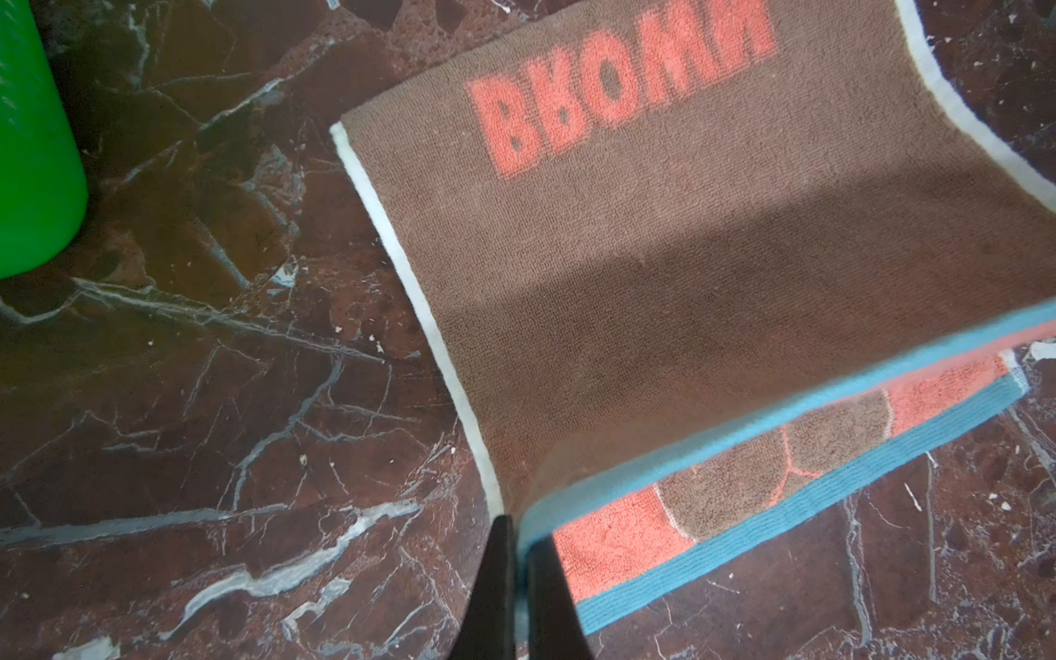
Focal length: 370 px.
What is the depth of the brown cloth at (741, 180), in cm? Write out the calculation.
Actual size ≈ 27.5 cm
Opposite edges: (418, 312), (949, 96)
Size in the image = √((949 - 418)² + (312 - 96)²) = 573 px
Distance from the camera = focal length × actual size / size in the image = 370 × 27.5 / 573 = 17.8 cm
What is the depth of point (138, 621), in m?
0.17
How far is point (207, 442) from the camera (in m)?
0.17
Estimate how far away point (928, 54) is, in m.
0.18
